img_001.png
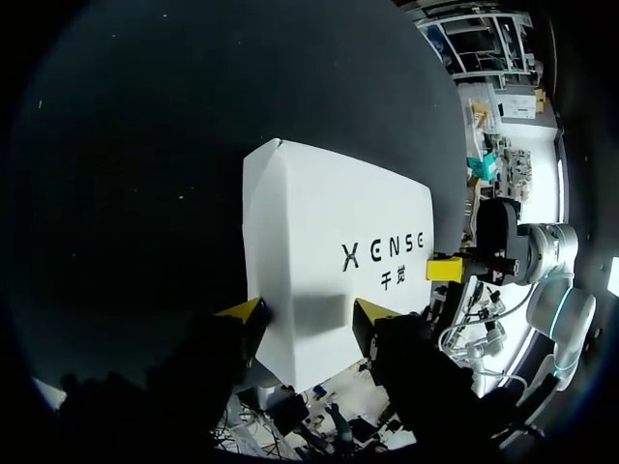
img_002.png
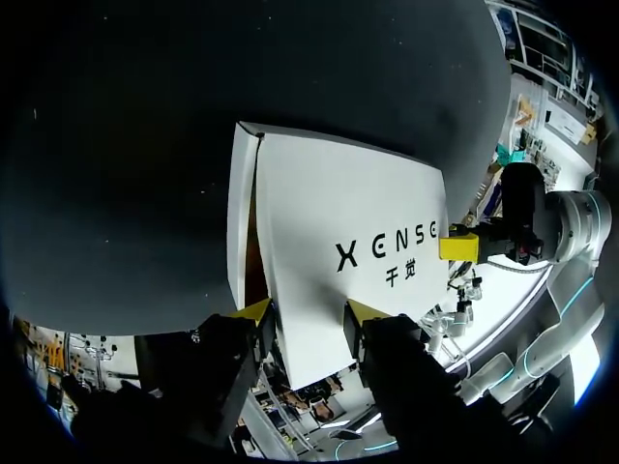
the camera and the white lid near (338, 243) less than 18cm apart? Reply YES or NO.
YES
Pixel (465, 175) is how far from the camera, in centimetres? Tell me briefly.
The depth of pixel (465, 175) is 34.8cm.
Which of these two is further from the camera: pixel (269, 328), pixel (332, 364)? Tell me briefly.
For pixel (269, 328) versus pixel (332, 364), the deeper object is pixel (332, 364).
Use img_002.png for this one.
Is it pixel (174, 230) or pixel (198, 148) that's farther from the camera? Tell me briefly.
Of pixel (174, 230) and pixel (198, 148), the camera is farther from pixel (174, 230).
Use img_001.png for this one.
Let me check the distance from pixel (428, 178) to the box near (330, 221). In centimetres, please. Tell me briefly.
Taking depth into account, pixel (428, 178) and the box near (330, 221) are 27.9cm apart.
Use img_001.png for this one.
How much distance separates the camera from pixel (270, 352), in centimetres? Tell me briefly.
The camera sees pixel (270, 352) at a depth of 10.6cm.
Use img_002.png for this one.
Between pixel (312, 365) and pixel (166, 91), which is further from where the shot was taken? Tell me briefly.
Of pixel (166, 91) and pixel (312, 365), the camera is farther from pixel (312, 365).
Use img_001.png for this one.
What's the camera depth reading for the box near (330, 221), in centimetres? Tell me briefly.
The range from the camera to the box near (330, 221) is 10.1cm.
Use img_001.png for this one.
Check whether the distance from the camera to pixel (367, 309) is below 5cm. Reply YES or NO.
NO
